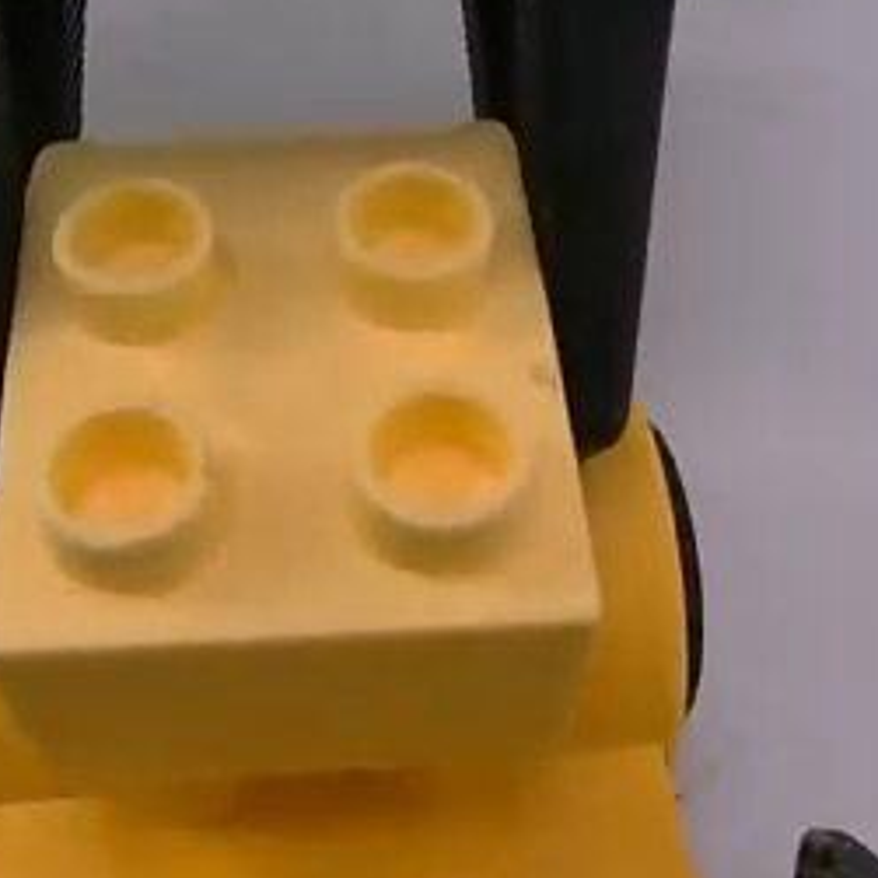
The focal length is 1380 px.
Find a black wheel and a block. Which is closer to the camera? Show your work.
Black wheel: at (676, 491), depth: about 10.7 cm
Block: at (288, 522), depth: about 7.6 cm
Compare the depths: 7.6 < 10.7
Closer: block
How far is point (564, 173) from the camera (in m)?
0.084
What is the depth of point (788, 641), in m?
0.124
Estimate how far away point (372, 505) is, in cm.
7.4
